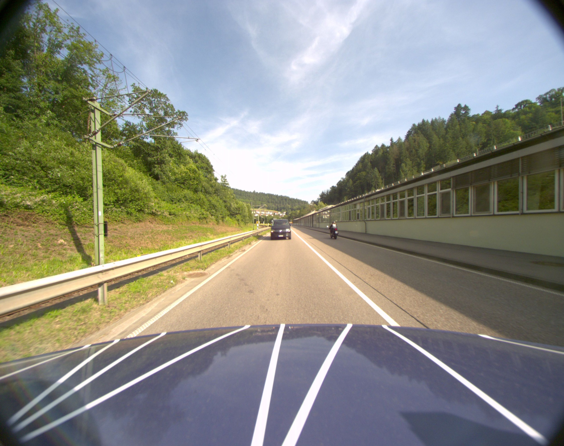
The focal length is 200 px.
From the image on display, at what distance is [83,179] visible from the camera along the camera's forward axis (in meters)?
17.2

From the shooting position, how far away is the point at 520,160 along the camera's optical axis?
7.39 m

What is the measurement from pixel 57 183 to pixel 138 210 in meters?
5.70

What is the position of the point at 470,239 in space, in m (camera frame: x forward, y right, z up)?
(9.56, 9.02, -0.69)

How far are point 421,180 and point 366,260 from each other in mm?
8558

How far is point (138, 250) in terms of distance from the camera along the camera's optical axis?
14.7 m

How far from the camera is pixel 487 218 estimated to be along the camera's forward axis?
8.71 meters

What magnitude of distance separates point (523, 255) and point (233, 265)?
11.1m

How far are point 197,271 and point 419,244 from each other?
11.9m

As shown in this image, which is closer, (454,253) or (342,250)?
(454,253)

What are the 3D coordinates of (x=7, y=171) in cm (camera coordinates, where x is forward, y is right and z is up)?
(1462, -2031, 399)

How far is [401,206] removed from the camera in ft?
49.9

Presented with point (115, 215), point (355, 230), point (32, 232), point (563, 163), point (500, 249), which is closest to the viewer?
point (563, 163)

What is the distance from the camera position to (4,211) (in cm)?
1040

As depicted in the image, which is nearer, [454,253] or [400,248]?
[454,253]

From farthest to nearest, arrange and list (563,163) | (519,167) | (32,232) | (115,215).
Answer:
(115,215), (32,232), (519,167), (563,163)

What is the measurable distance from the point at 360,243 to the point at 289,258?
7.15 metres

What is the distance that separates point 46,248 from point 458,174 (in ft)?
71.6

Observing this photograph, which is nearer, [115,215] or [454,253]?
[454,253]

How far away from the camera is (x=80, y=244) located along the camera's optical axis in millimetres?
12242

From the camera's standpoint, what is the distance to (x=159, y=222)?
2297 cm

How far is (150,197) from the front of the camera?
20.4 meters

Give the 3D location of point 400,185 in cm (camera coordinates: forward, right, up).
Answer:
(1501, 891, 299)
